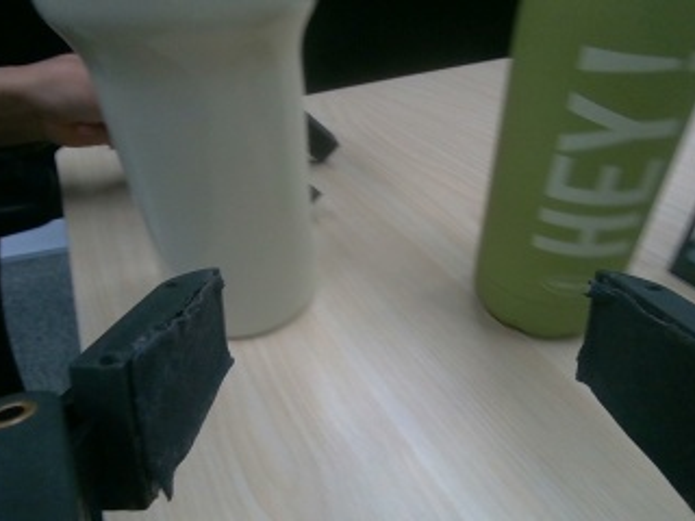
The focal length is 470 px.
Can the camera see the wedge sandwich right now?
nope

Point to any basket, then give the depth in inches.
basket not visible

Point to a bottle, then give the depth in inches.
<596, 163>, 7 in

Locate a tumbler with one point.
<203, 153>

